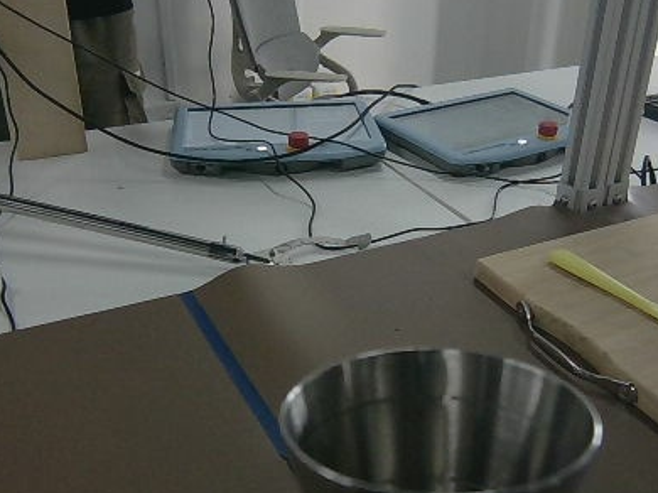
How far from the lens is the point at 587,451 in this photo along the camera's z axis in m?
0.18

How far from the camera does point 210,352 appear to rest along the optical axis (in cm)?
53.6

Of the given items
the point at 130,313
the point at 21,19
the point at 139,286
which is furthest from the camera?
the point at 21,19

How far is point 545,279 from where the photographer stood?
590mm

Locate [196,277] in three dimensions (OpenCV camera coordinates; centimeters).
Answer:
(-13.9, 3.3, 83.6)

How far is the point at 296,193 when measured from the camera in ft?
3.35

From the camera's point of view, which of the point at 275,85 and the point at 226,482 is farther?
the point at 275,85

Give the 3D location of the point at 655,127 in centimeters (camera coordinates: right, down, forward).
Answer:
(53.5, -19.5, 126.5)

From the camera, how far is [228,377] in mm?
511

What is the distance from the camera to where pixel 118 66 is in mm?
1516

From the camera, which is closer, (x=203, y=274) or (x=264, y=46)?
(x=203, y=274)

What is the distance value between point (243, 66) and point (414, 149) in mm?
1067

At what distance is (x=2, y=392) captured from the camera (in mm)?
496

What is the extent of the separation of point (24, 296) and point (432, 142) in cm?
58.0

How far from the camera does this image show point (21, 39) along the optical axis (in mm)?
1039

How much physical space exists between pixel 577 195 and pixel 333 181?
16.07 inches

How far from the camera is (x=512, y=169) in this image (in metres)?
1.09

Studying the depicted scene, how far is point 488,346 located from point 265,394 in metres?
0.16

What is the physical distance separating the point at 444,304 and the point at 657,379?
16.6 centimetres

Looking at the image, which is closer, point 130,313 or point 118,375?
point 118,375

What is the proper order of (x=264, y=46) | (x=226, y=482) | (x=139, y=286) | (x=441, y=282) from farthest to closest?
1. (x=264, y=46)
2. (x=139, y=286)
3. (x=441, y=282)
4. (x=226, y=482)

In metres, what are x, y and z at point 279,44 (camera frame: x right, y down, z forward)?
(-0.137, -0.560, 2.204)

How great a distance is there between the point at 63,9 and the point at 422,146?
51.0 cm
